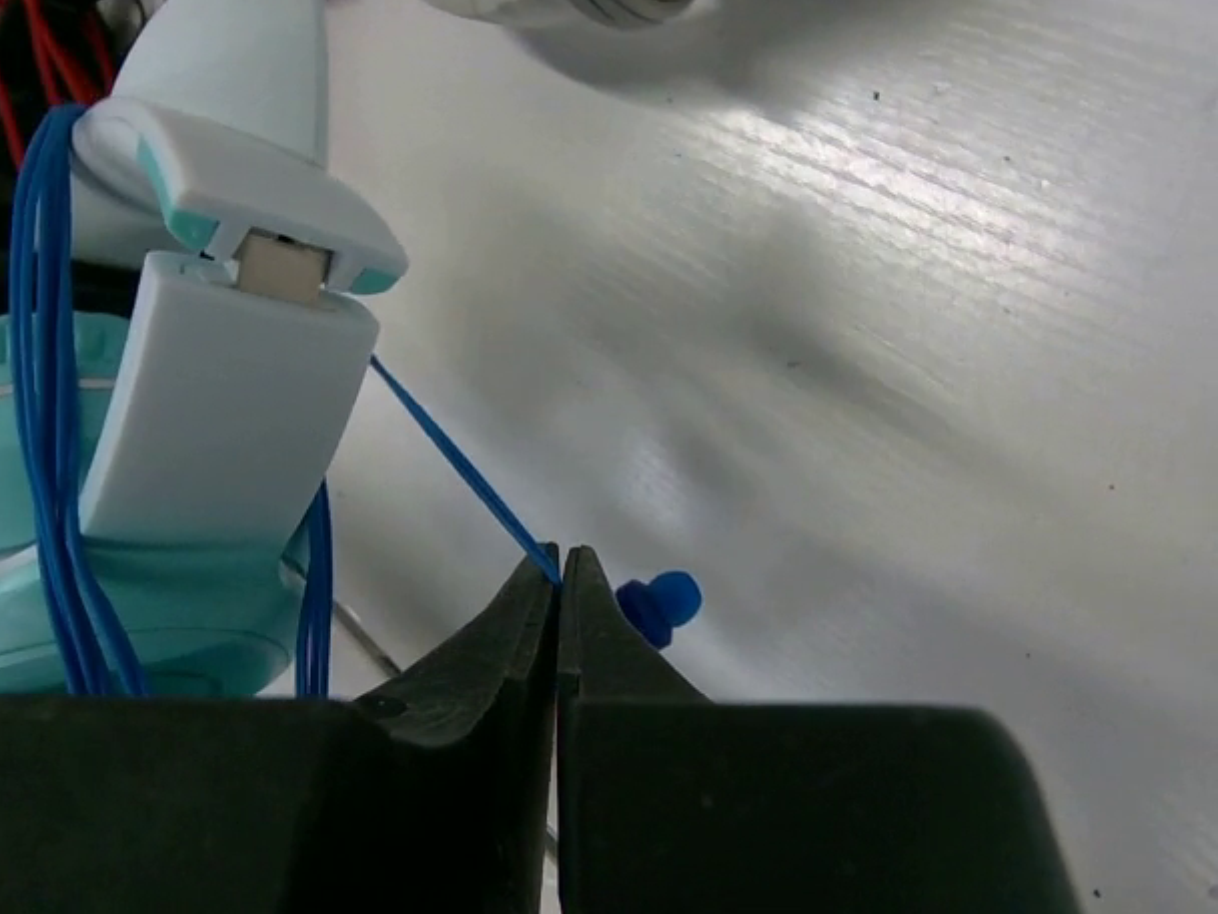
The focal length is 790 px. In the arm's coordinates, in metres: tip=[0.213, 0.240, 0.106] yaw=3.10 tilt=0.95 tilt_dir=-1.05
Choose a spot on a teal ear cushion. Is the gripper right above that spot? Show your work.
Teal ear cushion: pixel (205, 610)
Going straight down, the gripper lands at: (766, 502)
Offset right in the picture ≈ -0.030 m
Offset up in the picture ≈ -0.001 m
Picture right, in the arm's axes = (cos(yaw), sin(yaw)) = (cos(3.10), sin(3.10)) = (-0.999, 0.042)
Picture up, in the arm's axes = (-sin(yaw), cos(yaw)) = (-0.042, -0.999)
Move = offset right · picture right + offset up · picture up = -0.030 · (-0.999, 0.042) + (-0.001) · (-0.042, -0.999) = (0.030, 0.000) m
Goal = tip + move = (0.213, 0.240) + (0.030, 0.000) = (0.243, 0.240) m
Length of the move = √(0.030² + 0.000²) = 0.030 m
Lined up (within 0.02 m)? 0.030 ≥ 0.02, so no
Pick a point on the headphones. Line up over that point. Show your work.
Headphones: pixel (219, 389)
Going straight down, the gripper lands at: (766, 502)
Offset right in the picture ≈ -0.012 m
Offset up in the picture ≈ 0.034 m
Picture right, in the arm's axes = (cos(yaw), sin(yaw)) = (cos(3.10), sin(3.10)) = (-0.999, 0.042)
Picture up, in the arm's axes = (-sin(yaw), cos(yaw)) = (-0.042, -0.999)
Move = offset right · picture right + offset up · picture up = -0.012 · (-0.999, 0.042) + 0.034 · (-0.042, -0.999) = (0.011, -0.034) m
Goal = tip + move = (0.213, 0.240) + (0.011, -0.034) = (0.224, 0.206) m
Length of the move = √(0.011² + (-0.034)²) = 0.036 m
Lined up before moving (within 0.02 m)? 0.036 ≥ 0.02, so no
